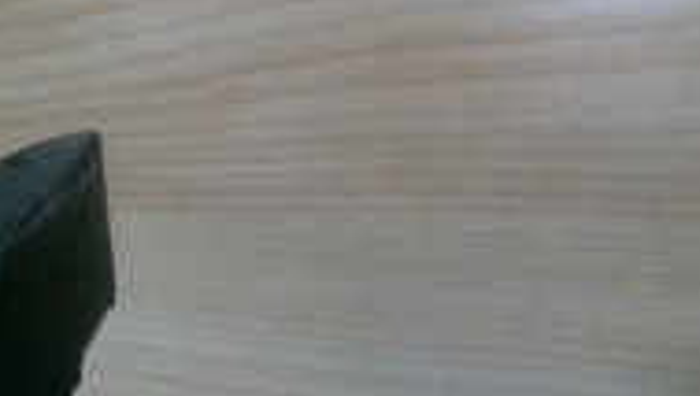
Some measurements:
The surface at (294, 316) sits 13 cm from the camera.
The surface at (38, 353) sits 8 cm from the camera.
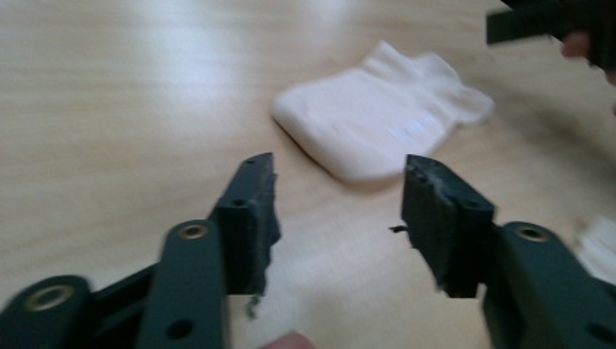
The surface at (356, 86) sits 22 cm from the camera.
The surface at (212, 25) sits 22 cm from the camera.
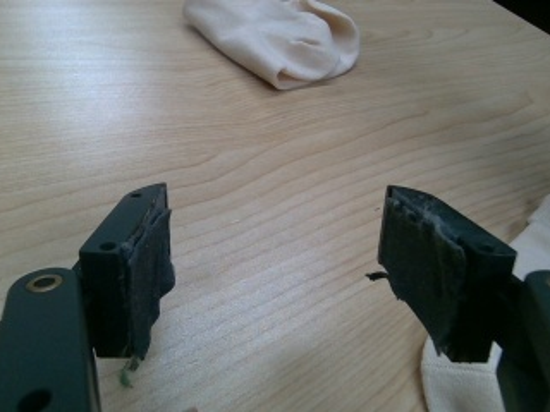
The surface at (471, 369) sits 12 cm from the camera.
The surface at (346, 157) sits 19 cm from the camera.
